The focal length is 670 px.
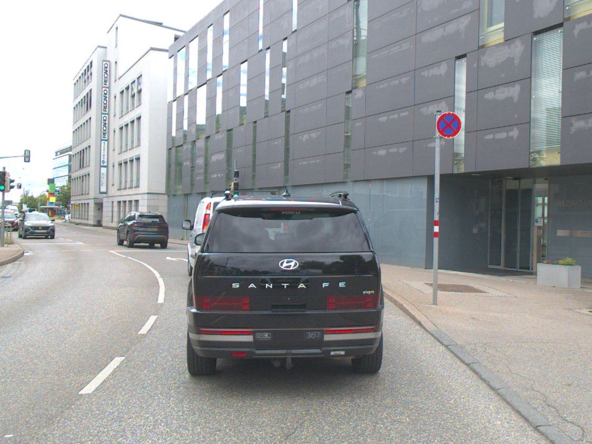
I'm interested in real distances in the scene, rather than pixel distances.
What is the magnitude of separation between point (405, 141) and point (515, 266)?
538 centimetres

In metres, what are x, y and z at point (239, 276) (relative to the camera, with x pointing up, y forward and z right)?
(-0.45, 5.72, -0.48)

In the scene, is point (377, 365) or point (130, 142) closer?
point (377, 365)

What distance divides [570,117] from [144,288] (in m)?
10.3

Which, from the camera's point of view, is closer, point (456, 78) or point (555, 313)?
point (555, 313)

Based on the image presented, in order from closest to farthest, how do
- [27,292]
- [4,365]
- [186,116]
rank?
[4,365] < [27,292] < [186,116]

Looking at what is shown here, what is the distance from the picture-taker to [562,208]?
19171 millimetres

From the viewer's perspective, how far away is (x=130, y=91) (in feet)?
204

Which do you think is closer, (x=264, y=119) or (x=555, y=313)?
(x=555, y=313)

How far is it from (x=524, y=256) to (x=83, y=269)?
14.0 meters

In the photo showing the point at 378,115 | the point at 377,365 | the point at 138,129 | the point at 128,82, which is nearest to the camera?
the point at 377,365

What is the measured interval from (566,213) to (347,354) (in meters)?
15.2

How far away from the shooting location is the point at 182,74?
1761 inches

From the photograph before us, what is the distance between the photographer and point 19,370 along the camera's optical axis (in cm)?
693

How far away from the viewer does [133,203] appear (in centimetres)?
6006

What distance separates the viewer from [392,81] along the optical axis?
22133 mm

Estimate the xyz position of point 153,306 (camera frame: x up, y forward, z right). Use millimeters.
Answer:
(-1372, 11489, -2442)

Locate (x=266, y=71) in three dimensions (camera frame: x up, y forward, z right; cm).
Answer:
(692, 3225, -140)

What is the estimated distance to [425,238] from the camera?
20.6 metres

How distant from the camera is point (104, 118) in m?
71.9

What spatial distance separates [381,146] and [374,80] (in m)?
2.37

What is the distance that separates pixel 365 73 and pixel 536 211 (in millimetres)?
7930

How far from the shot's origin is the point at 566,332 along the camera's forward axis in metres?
8.80
